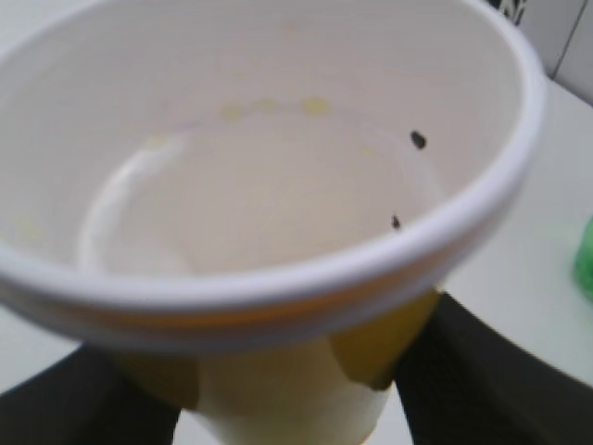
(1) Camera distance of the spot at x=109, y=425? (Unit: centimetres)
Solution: I'd estimate 6.2 cm.
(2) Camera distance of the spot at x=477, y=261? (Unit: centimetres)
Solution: I'd estimate 23.2 cm.
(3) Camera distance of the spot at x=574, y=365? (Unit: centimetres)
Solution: I'd estimate 19.0 cm.
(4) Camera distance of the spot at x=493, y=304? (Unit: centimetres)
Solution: I'd estimate 21.2 cm.
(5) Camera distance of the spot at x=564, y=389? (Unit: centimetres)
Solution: I'd estimate 6.7 cm.
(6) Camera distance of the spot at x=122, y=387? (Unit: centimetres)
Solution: I'd estimate 6.9 cm.
